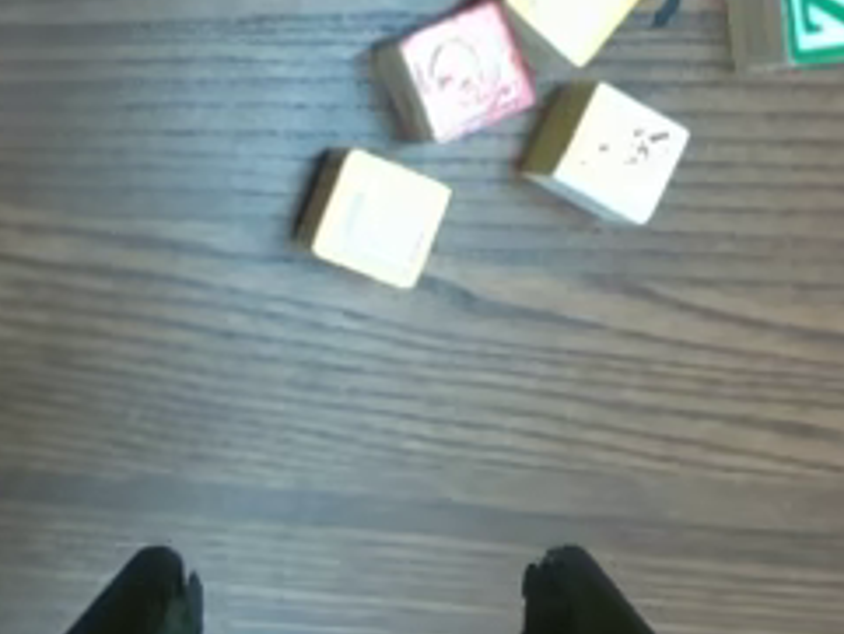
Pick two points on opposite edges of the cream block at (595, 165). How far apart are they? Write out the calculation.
True size ≈ 3.4 cm
Endpoints: (575, 206), (630, 96)
Size in pixels = √((630 − 575)² + (206 − 96)²) = 123 px
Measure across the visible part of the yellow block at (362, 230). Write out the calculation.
True size ≈ 3.2 cm
Endpoints: (347, 272), (390, 157)
Size in pixels = √((390 − 347)² + (272 − 157)²) = 123 px
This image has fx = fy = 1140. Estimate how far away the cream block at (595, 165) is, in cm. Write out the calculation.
Depth = focal length × true size / size in pixels = 1140 × 3.4 / 123 = 31.5 cm
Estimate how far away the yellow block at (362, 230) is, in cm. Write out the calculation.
Depth = focal length × true size / size in pixels = 1140 × 3.2 / 123 = 29.7 cm
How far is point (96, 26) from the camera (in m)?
0.314
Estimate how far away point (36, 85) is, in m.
0.311
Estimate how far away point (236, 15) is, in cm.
32.1
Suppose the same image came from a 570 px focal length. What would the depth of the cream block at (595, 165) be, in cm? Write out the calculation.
Depth = focal length × true size / size in pixels = 570 × 3.4 / 123 = 15.8 cm
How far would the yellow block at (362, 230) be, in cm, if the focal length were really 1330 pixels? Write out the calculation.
Depth = focal length × true size / size in pixels = 1330 × 3.2 / 123 = 34.6 cm
